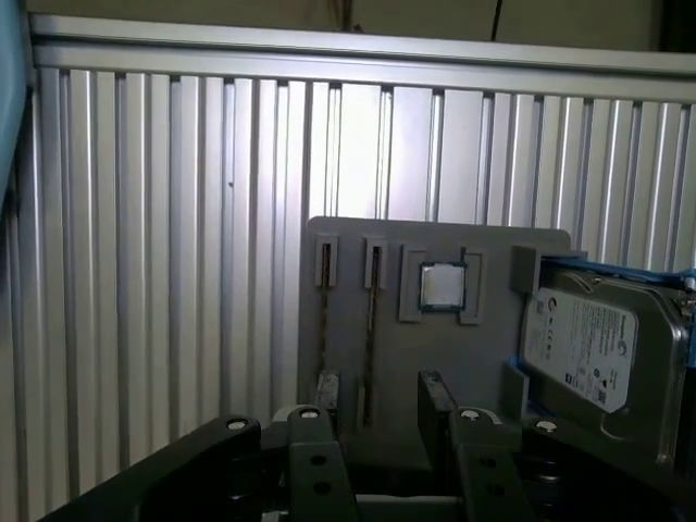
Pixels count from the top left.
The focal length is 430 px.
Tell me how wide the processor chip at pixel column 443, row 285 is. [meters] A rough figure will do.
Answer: 0.03 m
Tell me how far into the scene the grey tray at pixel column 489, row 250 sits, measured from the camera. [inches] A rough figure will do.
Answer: 13 in
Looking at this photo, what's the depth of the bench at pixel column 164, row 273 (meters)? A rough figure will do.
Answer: 0.33 m
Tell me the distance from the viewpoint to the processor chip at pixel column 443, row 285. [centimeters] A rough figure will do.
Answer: 32 cm
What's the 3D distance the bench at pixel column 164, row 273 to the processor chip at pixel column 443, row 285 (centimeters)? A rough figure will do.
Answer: 21 cm
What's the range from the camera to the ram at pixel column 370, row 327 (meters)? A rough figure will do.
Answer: 0.33 m
